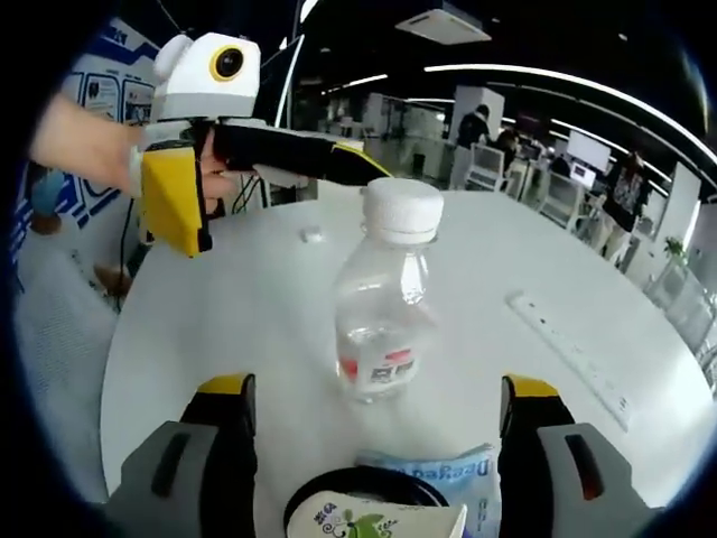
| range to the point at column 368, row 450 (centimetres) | 15.0 |
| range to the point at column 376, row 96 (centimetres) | 365.1 |
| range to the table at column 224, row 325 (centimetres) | 23.2 |
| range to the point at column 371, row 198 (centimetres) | 8.7 |
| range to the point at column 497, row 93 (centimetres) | 278.5 |
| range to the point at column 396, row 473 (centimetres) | 12.3 |
